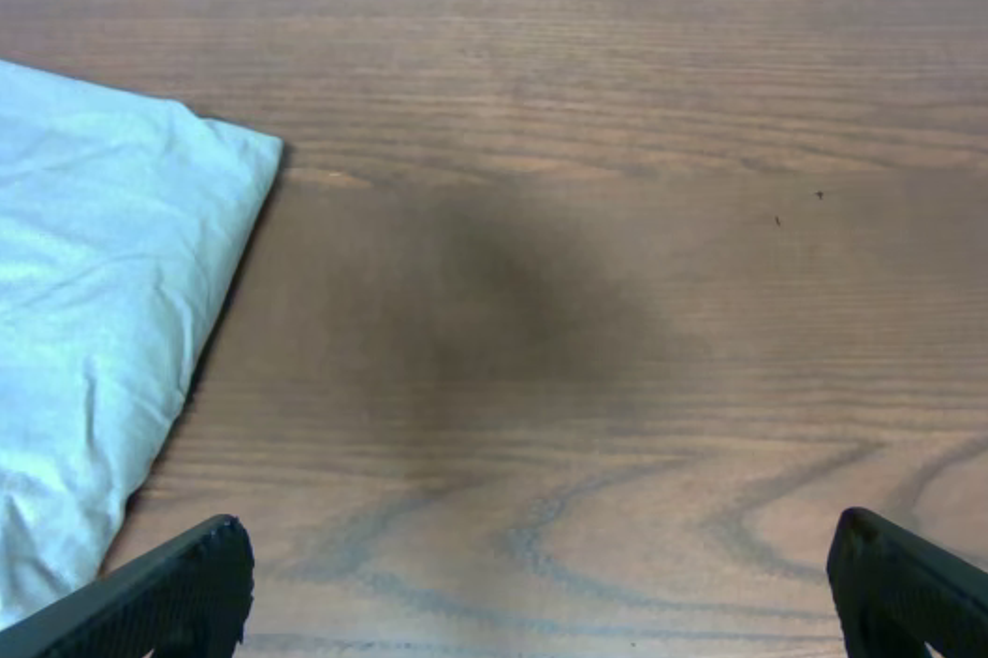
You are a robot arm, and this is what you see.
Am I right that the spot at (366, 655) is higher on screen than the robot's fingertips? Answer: no
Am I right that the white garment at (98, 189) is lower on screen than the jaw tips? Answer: no
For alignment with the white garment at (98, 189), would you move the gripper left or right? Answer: left
